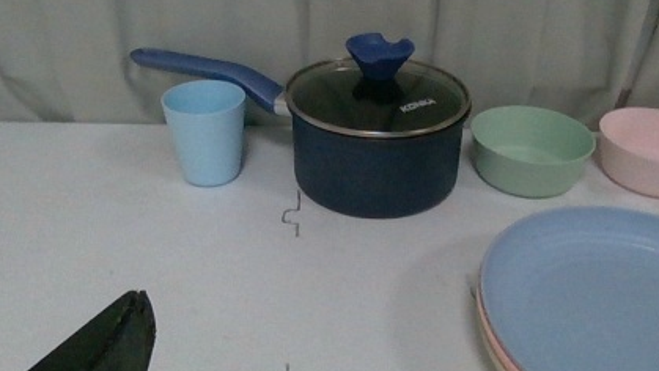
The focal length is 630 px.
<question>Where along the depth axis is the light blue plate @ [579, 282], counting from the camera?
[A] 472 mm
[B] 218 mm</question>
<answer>A</answer>
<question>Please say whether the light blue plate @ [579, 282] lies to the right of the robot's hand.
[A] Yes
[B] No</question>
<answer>A</answer>
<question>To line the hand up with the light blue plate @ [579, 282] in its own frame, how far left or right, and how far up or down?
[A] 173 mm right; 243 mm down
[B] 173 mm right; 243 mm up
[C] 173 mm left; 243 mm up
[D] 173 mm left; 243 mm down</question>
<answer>A</answer>
